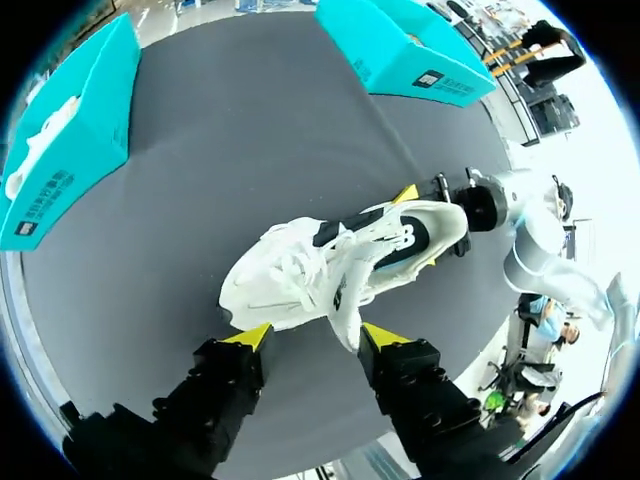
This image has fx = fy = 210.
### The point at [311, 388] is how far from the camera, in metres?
0.263 metres.

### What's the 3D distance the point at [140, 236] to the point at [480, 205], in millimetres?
461 millimetres.

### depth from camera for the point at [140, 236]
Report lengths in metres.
0.202 metres.

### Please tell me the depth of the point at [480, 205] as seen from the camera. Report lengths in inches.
9.0 inches.

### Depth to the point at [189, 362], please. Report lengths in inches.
8.5 inches.

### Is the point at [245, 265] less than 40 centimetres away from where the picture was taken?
Yes.

